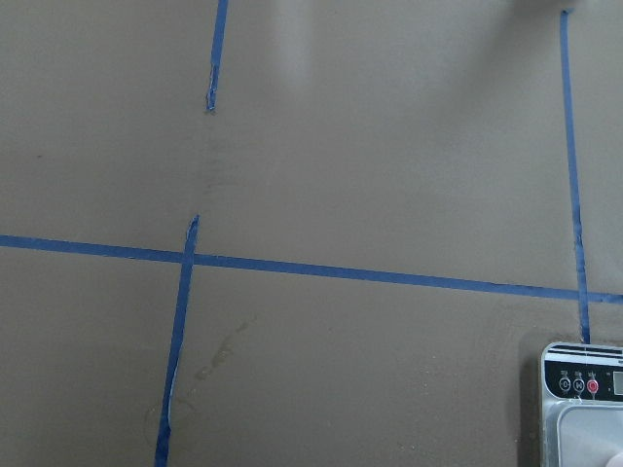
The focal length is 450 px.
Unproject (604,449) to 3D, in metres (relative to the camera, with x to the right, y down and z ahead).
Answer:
(0.262, 0.192, 0.402)

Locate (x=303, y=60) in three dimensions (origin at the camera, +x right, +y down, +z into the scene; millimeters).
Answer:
(-9, -185, 477)

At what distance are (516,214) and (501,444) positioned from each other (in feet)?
0.749

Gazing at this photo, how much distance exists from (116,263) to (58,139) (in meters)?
0.130

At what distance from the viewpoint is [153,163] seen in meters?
0.429

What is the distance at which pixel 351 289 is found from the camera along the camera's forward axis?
43.3 centimetres

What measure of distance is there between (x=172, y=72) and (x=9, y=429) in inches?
13.71

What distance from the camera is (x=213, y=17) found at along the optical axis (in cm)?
47.1

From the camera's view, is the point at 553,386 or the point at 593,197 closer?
the point at 553,386

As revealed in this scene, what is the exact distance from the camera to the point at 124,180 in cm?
42.1

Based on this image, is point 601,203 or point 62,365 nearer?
point 62,365

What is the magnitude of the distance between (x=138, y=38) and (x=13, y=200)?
198 mm

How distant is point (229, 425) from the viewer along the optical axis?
390 millimetres

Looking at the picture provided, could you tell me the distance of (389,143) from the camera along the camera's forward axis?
1.551ft

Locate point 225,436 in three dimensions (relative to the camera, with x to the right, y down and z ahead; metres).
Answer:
(-0.074, 0.172, 0.388)

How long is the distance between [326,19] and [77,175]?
303mm

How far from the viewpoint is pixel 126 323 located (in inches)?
15.53

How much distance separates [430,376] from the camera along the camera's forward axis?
427 mm

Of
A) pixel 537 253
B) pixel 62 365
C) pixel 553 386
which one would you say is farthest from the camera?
pixel 537 253

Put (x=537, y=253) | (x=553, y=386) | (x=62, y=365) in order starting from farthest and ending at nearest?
(x=537, y=253) > (x=553, y=386) > (x=62, y=365)

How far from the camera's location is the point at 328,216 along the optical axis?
44.5 centimetres

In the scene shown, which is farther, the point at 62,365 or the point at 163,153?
the point at 163,153

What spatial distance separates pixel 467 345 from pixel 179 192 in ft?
1.028
